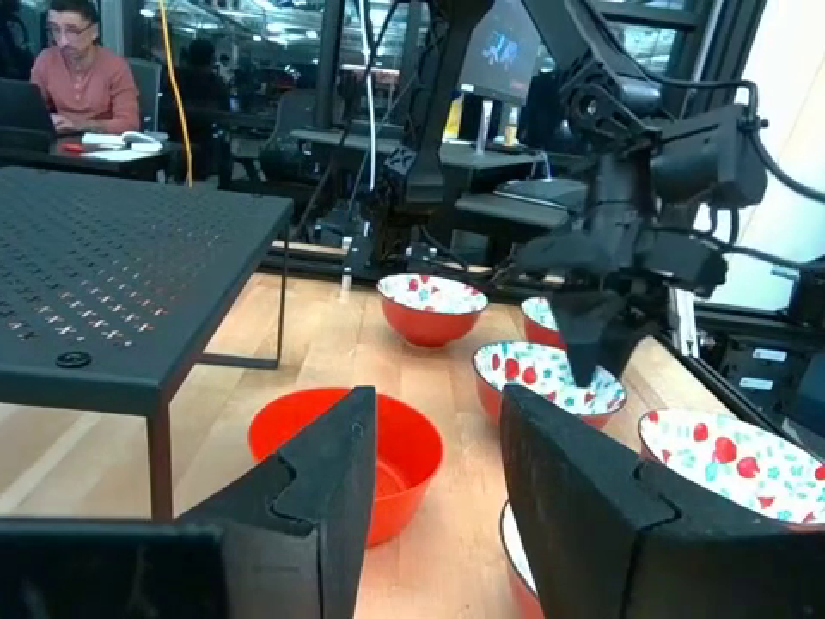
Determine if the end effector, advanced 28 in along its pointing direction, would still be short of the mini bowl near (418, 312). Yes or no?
No.
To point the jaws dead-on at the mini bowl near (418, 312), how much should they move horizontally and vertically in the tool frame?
Right 1.0 in / down 5.1 in.
